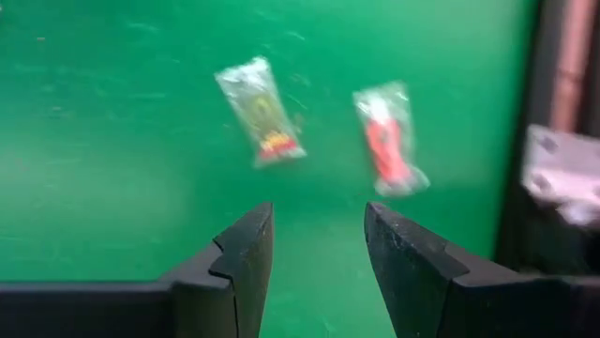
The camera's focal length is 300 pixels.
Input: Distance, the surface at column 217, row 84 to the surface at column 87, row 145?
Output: 10.0 centimetres.
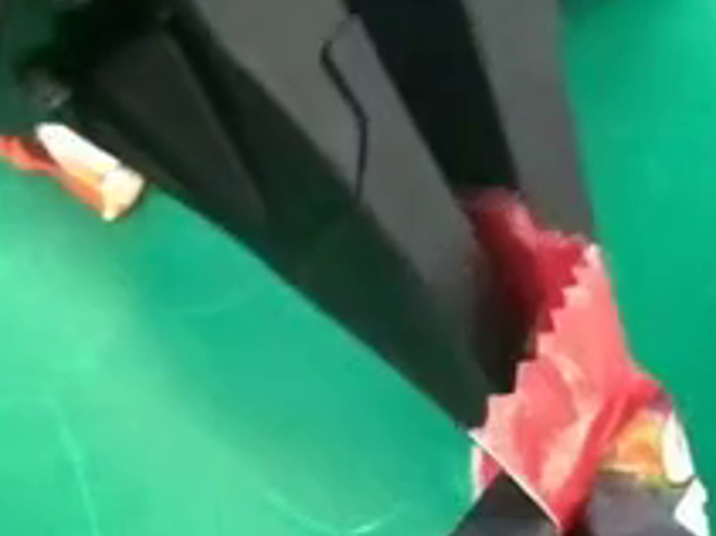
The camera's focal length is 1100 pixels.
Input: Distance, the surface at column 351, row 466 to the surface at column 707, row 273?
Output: 13.0 centimetres.
